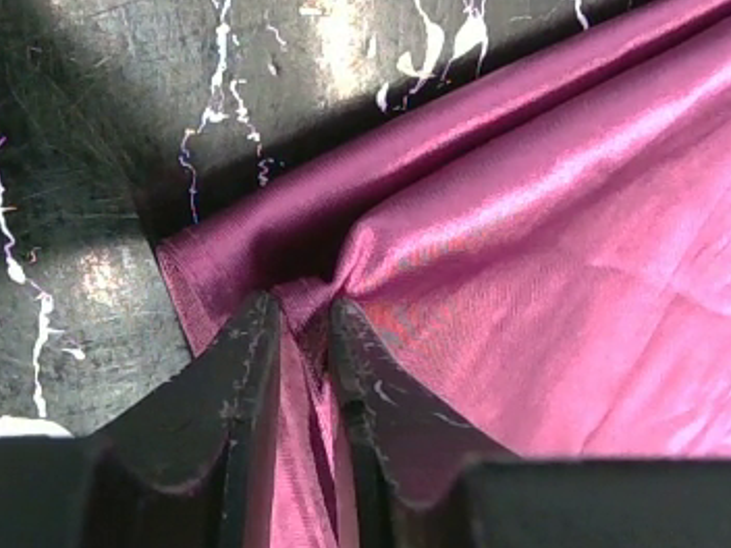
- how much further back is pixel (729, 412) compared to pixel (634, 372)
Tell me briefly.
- I'd say 4.6 cm.
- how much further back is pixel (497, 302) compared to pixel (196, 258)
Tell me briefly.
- I'd say 5.7 cm.
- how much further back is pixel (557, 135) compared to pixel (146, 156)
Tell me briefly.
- I'd say 4.6 cm.
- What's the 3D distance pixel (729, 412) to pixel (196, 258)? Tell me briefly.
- It comes to 23.5 cm.
